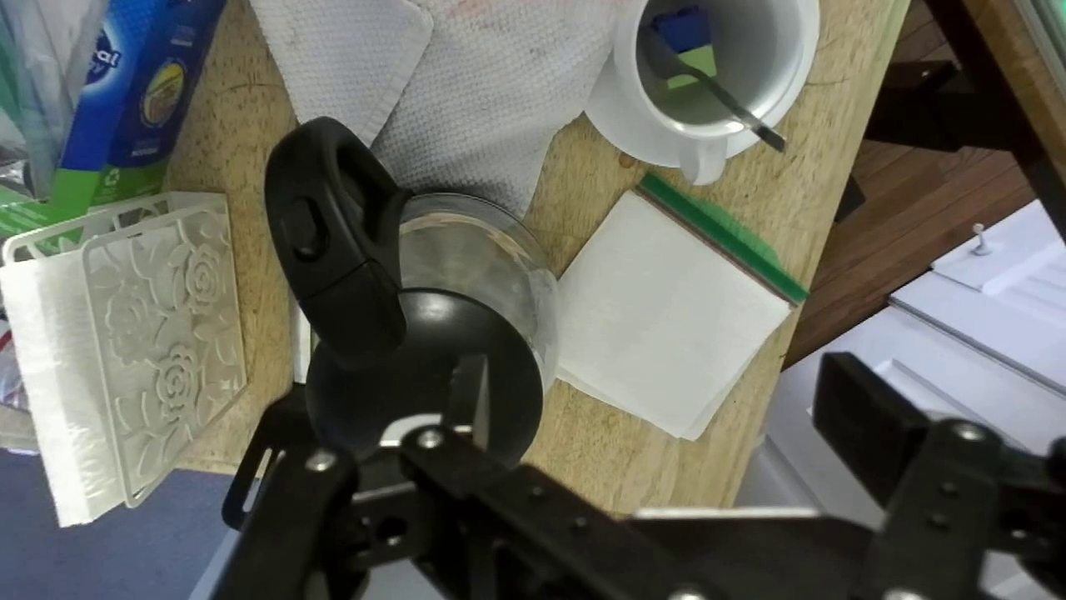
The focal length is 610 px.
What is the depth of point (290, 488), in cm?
10.0
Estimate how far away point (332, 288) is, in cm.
26.6
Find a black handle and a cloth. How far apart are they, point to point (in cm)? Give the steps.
Black handle: pixel (331, 190), depth ≈ 27.5 cm
Cloth: pixel (671, 317), depth ≈ 47.5 cm
Difference in the image plane ≈ 20.7 cm
Depth difference = 47.5 − 27.5 = 20.0 cm
Total distance = √(difference in the image plane² + depth difference²) = √(20.7² + 20.0²) = 28.8 cm
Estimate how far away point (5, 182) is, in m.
0.318
